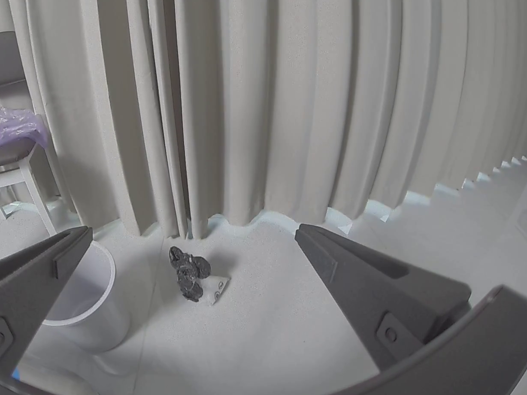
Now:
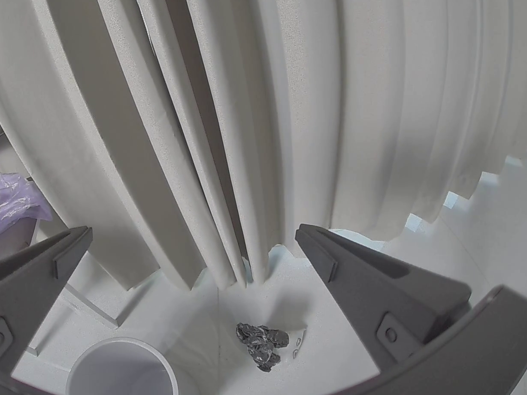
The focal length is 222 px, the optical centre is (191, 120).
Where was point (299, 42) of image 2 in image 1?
[239, 48]
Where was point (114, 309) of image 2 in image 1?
hidden
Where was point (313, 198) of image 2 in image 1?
[245, 166]
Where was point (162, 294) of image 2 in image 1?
[115, 239]
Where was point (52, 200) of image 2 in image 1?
[53, 130]
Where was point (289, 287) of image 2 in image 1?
[222, 248]
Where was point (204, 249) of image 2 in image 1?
[157, 189]
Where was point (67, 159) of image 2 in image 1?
[73, 102]
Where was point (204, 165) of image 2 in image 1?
[167, 112]
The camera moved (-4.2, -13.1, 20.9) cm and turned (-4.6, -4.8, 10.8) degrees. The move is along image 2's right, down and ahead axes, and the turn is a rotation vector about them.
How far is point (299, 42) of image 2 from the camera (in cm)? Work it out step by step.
Match in image 1: (239, 48)
Lens distortion: too large to triangulate
Depth ≈ 31.7 cm
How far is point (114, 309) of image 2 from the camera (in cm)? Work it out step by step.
Match in image 1: hidden, so can't triangulate
Depth ≈ 57.2 cm
